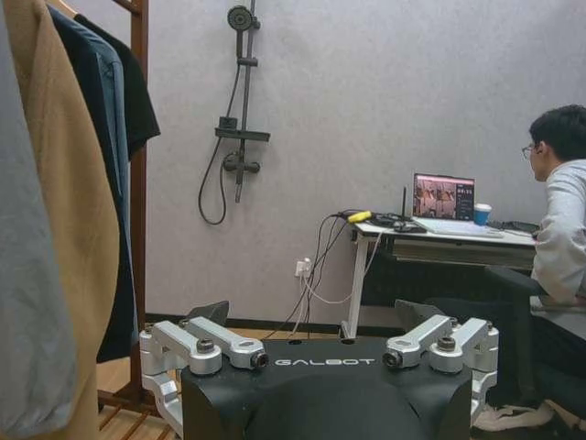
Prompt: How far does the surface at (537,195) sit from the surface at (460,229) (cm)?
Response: Roughly 79.3 centimeters in a straight line.

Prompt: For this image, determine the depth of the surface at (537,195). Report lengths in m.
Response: 2.119 meters.

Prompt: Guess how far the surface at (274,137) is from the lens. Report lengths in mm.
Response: It's roughly 1964 millimeters from the lens.

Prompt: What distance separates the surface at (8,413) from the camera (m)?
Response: 0.473 meters or so.

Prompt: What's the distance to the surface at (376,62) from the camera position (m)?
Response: Maybe 1.926 meters.

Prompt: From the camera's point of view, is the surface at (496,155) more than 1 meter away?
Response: Yep

